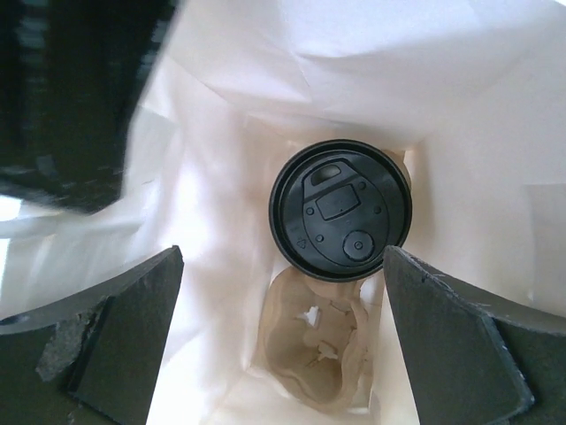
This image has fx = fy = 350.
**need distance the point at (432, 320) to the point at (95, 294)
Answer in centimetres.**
10

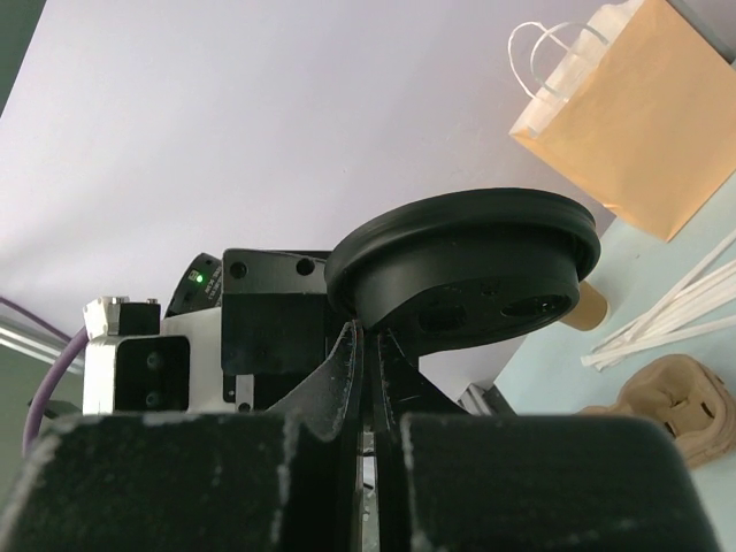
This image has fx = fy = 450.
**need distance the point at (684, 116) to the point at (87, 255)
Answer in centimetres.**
94

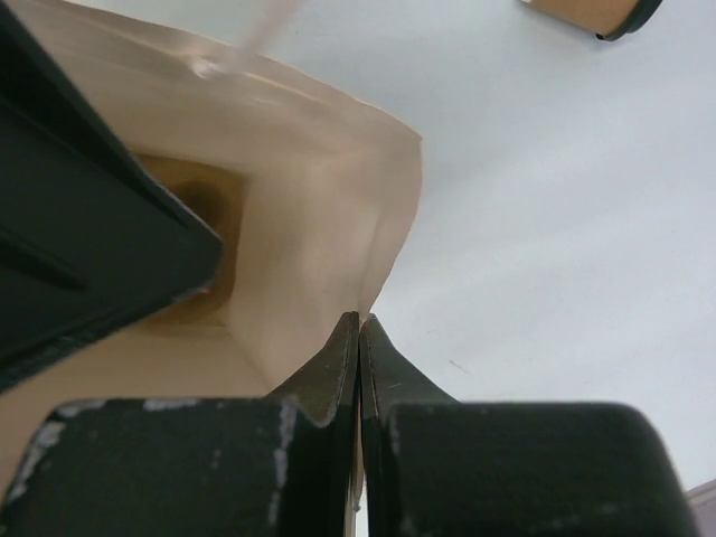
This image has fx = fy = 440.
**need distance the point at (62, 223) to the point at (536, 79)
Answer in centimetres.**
44

